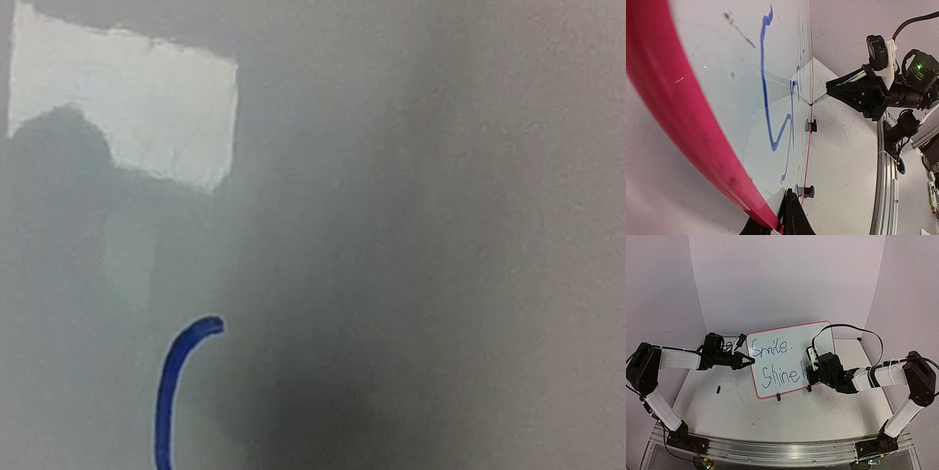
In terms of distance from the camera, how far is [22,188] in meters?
0.107

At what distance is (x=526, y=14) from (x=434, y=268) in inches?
1.76

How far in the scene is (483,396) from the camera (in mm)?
120

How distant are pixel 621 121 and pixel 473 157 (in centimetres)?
2.7

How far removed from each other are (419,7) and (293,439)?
79 mm

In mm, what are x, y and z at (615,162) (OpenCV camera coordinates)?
(52, -13, 109)

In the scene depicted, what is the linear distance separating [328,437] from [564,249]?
54 mm

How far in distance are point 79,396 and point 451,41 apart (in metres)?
0.090

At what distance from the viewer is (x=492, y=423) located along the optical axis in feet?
0.398

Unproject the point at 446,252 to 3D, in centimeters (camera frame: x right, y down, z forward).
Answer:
(2.2, 0.3, 11.2)

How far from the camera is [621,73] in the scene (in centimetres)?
10.5

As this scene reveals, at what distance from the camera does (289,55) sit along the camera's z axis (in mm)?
103

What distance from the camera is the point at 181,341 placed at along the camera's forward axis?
0.115 meters

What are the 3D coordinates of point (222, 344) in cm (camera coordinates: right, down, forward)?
(-1.6, 1.9, 11.6)

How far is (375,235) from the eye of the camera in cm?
11.1

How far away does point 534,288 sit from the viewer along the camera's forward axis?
114mm

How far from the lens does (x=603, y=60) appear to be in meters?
0.104

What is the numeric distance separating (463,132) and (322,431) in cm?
5.9
